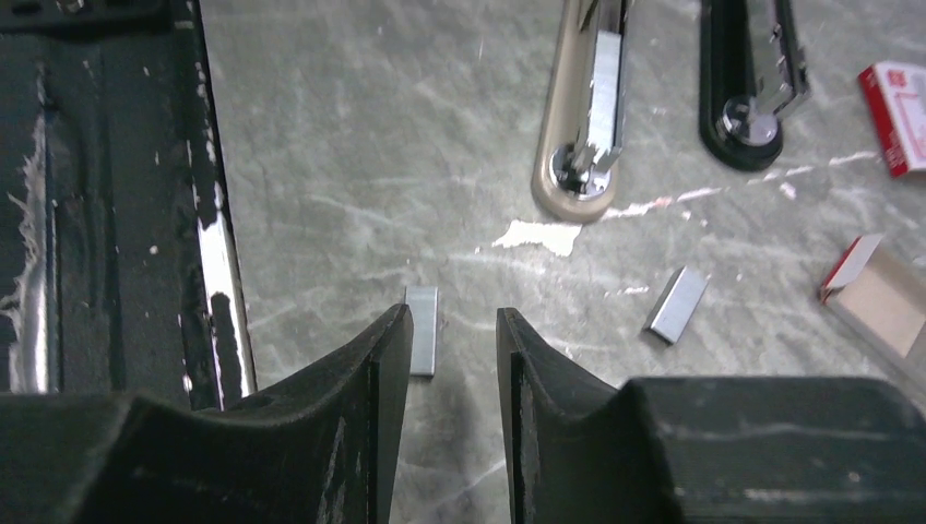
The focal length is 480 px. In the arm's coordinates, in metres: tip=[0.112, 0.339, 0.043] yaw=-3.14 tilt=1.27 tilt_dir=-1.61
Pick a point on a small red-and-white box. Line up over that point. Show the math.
Small red-and-white box: at (892, 81)
Spot straight below the gripper: (443, 345)
Gap right in the image ≈ 0.239 m
Gap up in the image ≈ 0.150 m
Image right, in the arm's axes = (cos(yaw), sin(yaw)) = (cos(-3.14), sin(-3.14)) = (-1.000, -0.002)
Image up, in the arm's axes = (-sin(yaw), cos(yaw)) = (0.002, -1.000)
Move = gap right * image right + gap up * image up = 0.239 * (-1.000, -0.002) + 0.150 * (0.002, -1.000) = (-0.239, -0.150) m
New position = tip + move = (0.112, 0.339) + (-0.239, -0.150) = (-0.127, 0.189) m
Length of the move = sqrt((-0.239)^2 + (-0.150)^2) = 0.282 m
Lined up before the move (within 0.02 m)? 0.282 >= 0.02, so no
